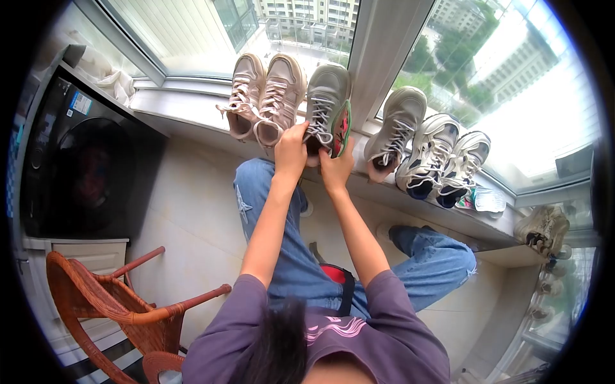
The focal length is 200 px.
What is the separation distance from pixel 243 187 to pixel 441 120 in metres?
0.457

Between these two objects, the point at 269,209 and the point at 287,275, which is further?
the point at 287,275

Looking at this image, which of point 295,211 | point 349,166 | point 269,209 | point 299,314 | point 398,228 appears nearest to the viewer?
point 299,314

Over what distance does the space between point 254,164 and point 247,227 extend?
5.36 inches

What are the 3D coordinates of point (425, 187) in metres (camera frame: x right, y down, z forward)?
(0.274, -0.002, 0.390)

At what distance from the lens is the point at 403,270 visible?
1.507 feet

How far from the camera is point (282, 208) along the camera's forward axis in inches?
13.98

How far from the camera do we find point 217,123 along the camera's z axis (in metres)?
0.555

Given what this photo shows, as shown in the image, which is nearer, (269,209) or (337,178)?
(269,209)

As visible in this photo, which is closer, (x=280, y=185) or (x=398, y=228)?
(x=280, y=185)

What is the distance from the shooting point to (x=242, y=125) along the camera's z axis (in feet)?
1.618

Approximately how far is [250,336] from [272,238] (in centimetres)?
18.7

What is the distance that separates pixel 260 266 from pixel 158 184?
94.2 centimetres

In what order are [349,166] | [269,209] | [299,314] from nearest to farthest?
1. [299,314]
2. [269,209]
3. [349,166]

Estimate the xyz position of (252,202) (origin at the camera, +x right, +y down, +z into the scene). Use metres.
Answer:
(-0.110, 0.030, 0.398)

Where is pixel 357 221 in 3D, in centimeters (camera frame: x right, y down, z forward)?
(10.1, 6.5, 37.1)

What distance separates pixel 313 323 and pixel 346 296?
0.483 feet

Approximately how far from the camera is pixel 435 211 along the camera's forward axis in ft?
2.441

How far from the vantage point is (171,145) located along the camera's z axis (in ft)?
2.914

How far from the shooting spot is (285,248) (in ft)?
1.411

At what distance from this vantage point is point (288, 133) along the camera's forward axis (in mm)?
363

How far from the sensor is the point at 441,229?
2.540ft

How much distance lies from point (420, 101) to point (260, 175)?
36.3 cm
